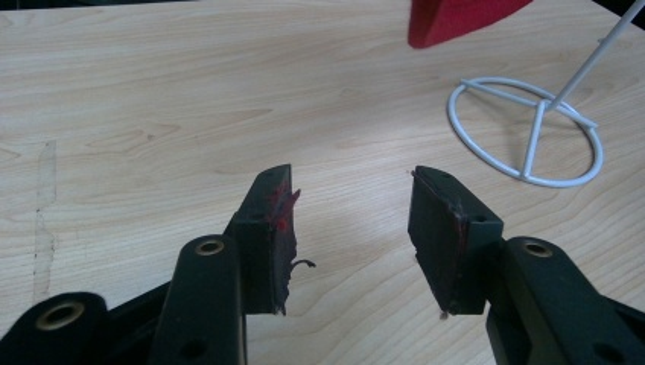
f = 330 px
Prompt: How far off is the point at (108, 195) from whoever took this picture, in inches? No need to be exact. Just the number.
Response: 8

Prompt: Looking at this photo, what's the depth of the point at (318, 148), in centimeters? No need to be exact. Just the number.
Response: 25

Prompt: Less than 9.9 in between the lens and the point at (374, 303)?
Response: Yes

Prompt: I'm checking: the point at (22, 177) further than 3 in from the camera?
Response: Yes

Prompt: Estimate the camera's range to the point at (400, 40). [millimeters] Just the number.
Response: 366

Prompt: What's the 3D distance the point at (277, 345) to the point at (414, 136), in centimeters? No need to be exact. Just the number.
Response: 19

